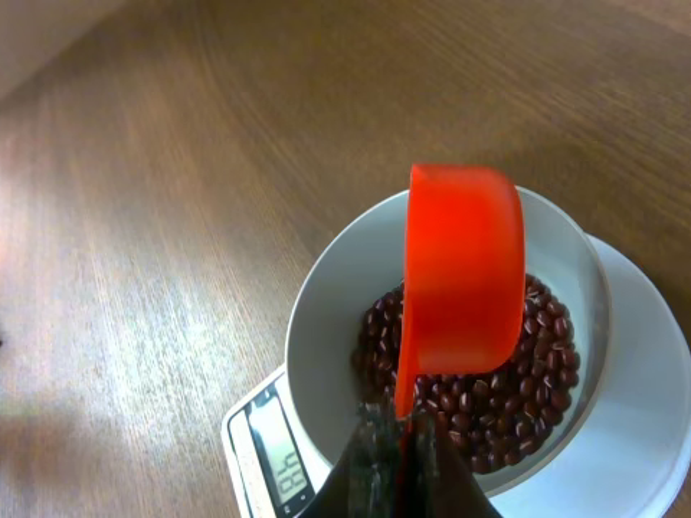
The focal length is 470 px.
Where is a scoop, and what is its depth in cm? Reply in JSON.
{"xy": [465, 230], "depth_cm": 10.4}
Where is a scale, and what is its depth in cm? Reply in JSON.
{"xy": [616, 472], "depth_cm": 16.3}
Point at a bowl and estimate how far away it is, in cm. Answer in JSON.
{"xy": [357, 272], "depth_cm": 20.8}
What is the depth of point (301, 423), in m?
0.163
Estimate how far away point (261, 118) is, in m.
0.422
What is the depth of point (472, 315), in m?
0.102
